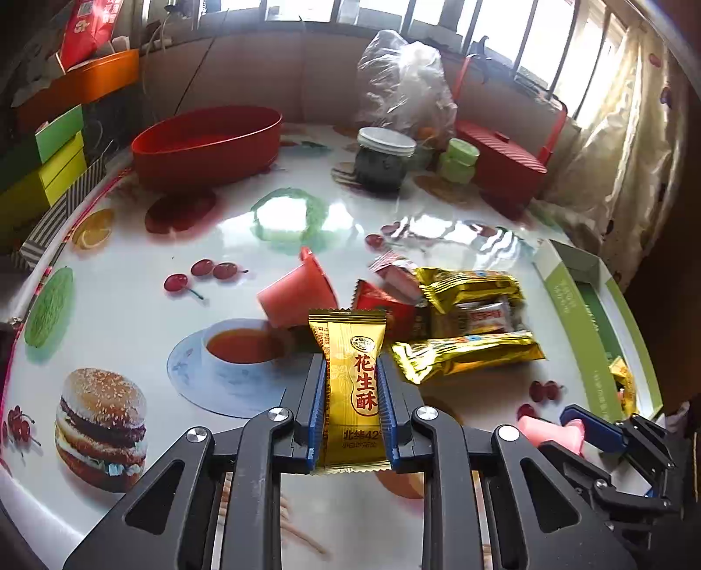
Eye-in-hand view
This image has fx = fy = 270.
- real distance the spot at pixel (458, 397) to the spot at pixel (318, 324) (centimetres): 10.7
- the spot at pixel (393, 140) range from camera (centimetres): 27.6
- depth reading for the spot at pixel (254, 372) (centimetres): 15.1
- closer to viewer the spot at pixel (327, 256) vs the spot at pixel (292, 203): spot at pixel (327, 256)
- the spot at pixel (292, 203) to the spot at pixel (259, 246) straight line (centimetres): 7.2
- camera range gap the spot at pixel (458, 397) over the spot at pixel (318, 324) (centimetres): 2.9
